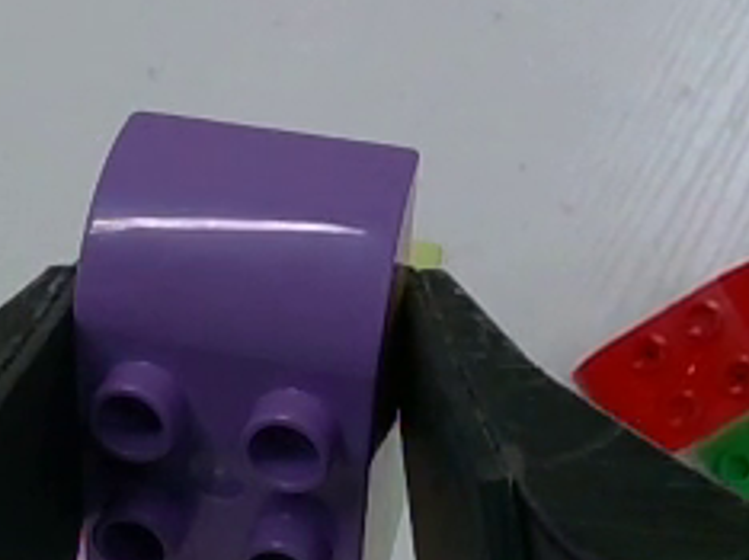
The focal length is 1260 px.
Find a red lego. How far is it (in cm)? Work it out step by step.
Location: (734, 347)
Endpoints: (674, 305), (737, 417)
Size in the image = √((737 − 674)² + (417 − 305)²) = 129 px
Actual size ≈ 3.1 cm
Depth = focal length × actual size / size in the image = 1260 × 3.1 / 129 = 30.3 cm
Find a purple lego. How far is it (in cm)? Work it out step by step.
Location: (241, 251)
Endpoints: (83, 369), (377, 387)
Size in the image = √((377 − 83)² + (387 − 369)²) = 295 px
Actual size ≈ 3.0 cm
Depth = focal length × actual size / size in the image = 1260 × 3.0 / 295 = 12.8 cm
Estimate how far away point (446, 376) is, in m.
0.107
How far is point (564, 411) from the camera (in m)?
0.098
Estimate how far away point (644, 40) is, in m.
0.385
